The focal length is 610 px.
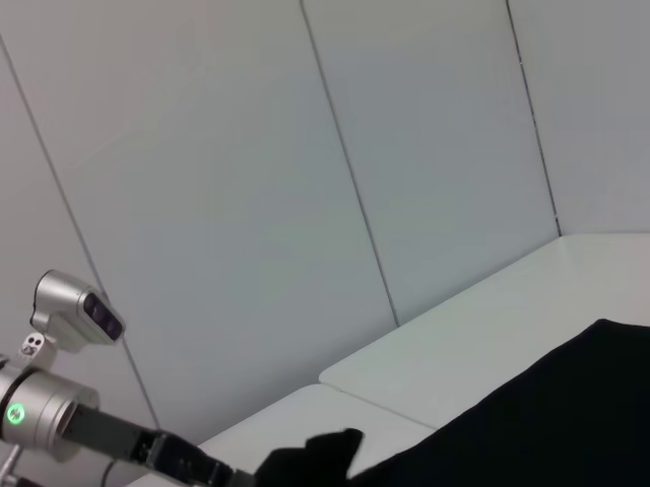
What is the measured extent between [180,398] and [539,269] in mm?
610

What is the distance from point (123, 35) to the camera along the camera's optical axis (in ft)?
2.540

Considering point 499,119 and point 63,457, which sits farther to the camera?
point 499,119

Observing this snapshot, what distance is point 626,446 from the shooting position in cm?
53.5

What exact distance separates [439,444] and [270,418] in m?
0.266

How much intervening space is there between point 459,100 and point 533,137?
180 millimetres

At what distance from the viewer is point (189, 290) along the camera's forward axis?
0.839 meters

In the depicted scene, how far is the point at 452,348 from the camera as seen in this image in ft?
2.760

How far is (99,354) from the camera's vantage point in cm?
79.6

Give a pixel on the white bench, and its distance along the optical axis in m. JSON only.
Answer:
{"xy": [457, 345], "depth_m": 0.847}

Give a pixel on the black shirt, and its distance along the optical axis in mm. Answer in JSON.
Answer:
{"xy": [548, 406], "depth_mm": 629}

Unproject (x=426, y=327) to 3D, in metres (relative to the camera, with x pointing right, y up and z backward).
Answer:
(0.146, -0.125, -0.942)

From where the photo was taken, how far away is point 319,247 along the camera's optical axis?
923 mm

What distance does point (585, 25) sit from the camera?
3.209ft

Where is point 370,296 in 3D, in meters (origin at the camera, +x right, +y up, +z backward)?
(0.063, -0.081, -0.972)

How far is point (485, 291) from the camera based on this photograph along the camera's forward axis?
39.63 inches

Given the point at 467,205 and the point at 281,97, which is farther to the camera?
the point at 467,205

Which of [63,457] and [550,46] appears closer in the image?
[63,457]

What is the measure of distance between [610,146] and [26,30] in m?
0.873
